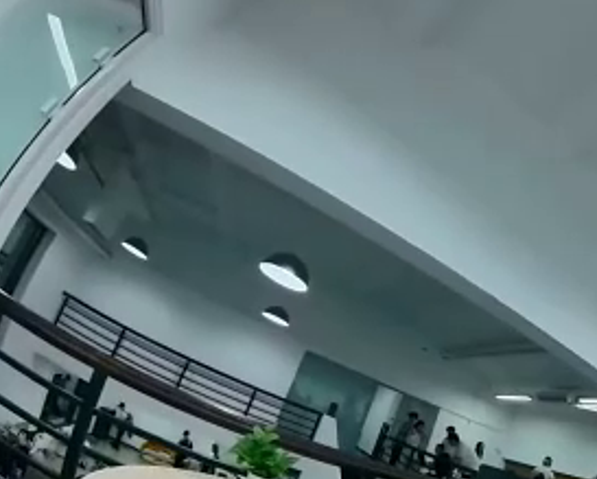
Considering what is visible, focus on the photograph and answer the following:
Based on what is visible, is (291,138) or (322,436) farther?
(322,436)

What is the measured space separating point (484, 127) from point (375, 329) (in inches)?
205.84

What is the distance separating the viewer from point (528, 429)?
15.775 feet

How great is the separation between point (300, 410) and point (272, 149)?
5.995 m

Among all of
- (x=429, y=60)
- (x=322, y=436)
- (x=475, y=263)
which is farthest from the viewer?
(x=322, y=436)

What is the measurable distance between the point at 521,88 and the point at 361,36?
1227mm

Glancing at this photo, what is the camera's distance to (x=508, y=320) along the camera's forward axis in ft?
5.885

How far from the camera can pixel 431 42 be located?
92.30 inches

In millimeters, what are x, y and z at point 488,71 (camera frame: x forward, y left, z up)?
(2214, -1280, 1373)

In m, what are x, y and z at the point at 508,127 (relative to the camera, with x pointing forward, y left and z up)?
(2.291, -1.538, 0.988)

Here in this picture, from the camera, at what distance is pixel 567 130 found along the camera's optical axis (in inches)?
81.18

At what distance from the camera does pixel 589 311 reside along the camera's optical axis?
5.864 feet

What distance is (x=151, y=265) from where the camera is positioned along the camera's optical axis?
23.247 feet

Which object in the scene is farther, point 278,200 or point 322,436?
point 322,436

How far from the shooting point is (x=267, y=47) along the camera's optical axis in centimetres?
211.8

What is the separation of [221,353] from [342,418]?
2769mm

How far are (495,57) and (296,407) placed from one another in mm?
6581

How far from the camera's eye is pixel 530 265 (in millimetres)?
1834

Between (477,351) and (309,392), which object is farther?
(309,392)

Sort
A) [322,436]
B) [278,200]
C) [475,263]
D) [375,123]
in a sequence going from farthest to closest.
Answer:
[322,436]
[278,200]
[375,123]
[475,263]

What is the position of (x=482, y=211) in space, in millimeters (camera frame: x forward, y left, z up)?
(1924, -1130, 235)

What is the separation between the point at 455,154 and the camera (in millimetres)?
2066

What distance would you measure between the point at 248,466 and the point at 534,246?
7.112ft
